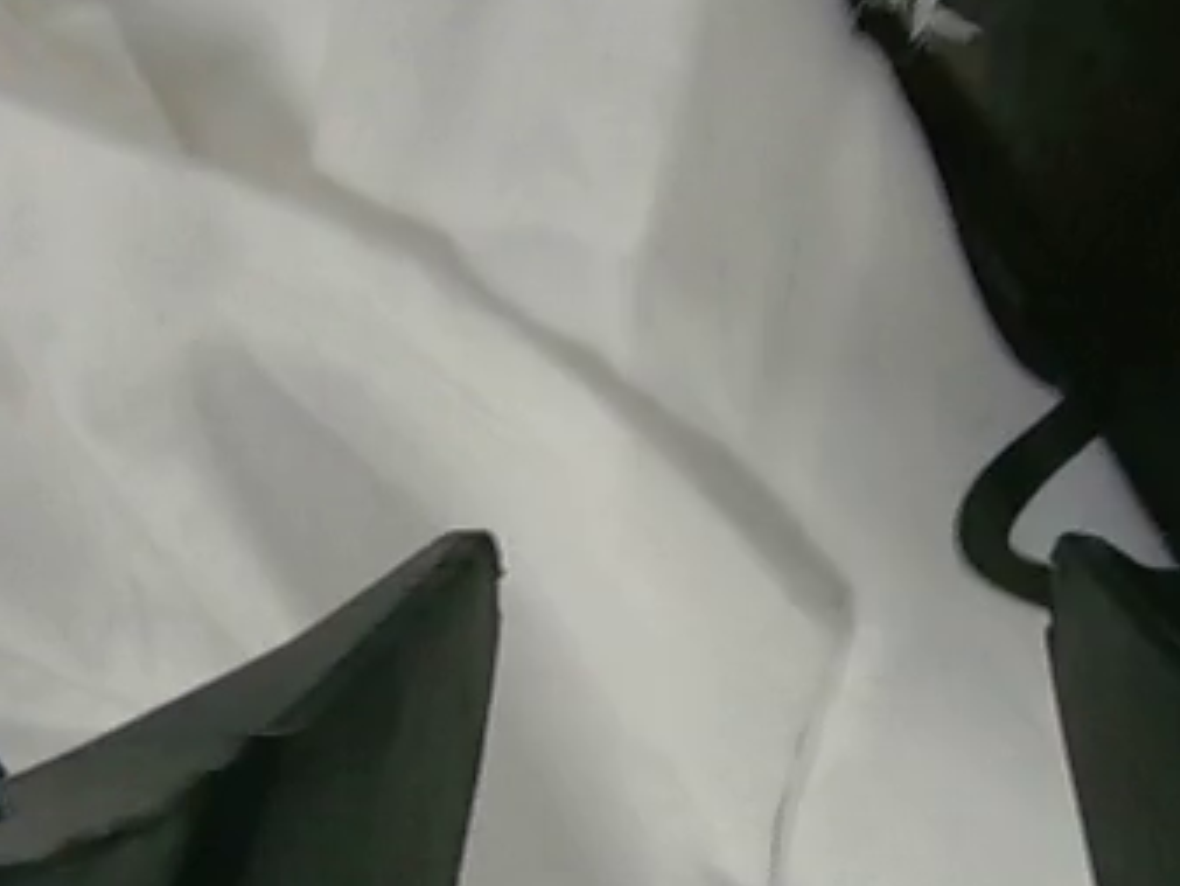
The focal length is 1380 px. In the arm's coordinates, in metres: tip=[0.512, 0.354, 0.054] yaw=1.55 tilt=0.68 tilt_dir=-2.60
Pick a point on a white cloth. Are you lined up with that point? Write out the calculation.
White cloth: pixel (302, 124)
Where the gripper would land if it went straight down: (845, 481)
Error right in the picture ≈ -0.081 m
Error up in the picture ≈ 0.040 m
Picture right, in the arm's axes = (cos(yaw), sin(yaw)) = (cos(1.55), sin(1.55)) = (0.021, 1.000)
Picture up, in the arm's axes = (-sin(yaw), cos(yaw)) = (-1.000, 0.021)
Move = error right × picture right + error up × picture up = -0.081 × (0.021, 1.000) + 0.040 × (-1.000, 0.021) = (-0.042, -0.080) m
New position = tip + move = (0.512, 0.354) + (-0.042, -0.080) = (0.470, 0.274) m
Distance to move = √((-0.042)² + (-0.080)²) = 0.090 m
Lined up (within 0.02 m)? 0.090 ≥ 0.02, so no
